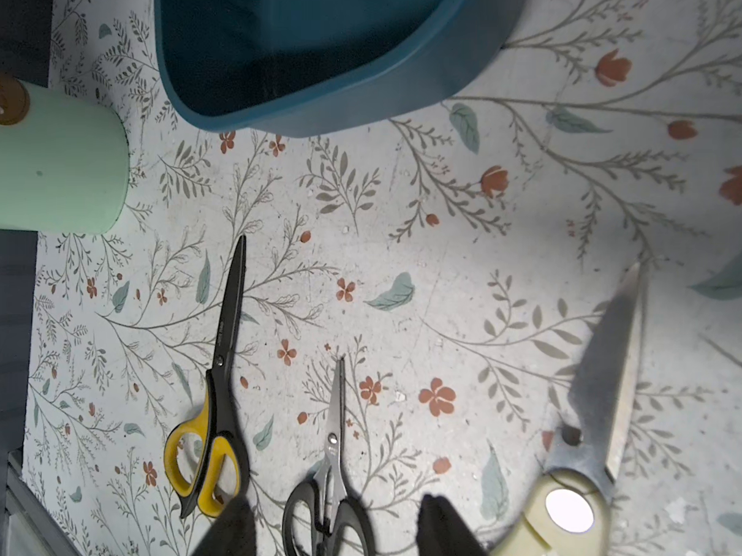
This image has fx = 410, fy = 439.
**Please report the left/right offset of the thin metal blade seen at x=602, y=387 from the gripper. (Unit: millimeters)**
94 millimeters right

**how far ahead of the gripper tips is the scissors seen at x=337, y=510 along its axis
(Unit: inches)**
3.3 inches

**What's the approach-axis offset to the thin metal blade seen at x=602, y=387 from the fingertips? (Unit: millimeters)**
56 millimeters

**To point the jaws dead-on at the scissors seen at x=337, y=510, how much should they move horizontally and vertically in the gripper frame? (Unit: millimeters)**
4 millimeters left, 113 millimeters down

